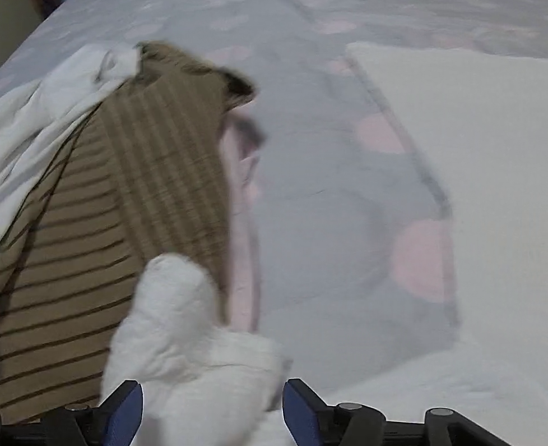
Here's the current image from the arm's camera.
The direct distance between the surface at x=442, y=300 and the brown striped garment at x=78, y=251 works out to 23.8 cm.
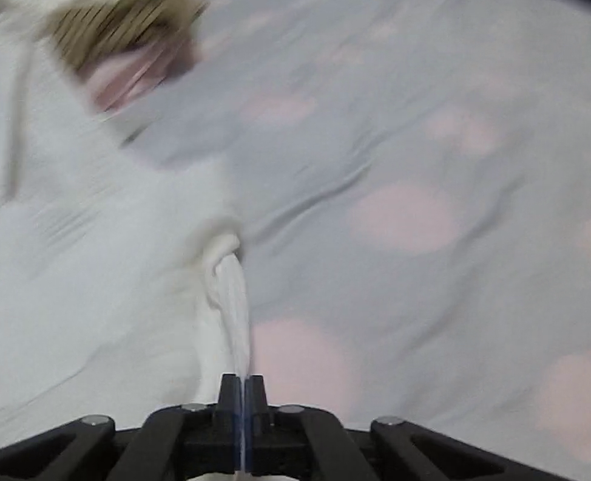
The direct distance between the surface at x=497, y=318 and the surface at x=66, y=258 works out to 26.9 cm.
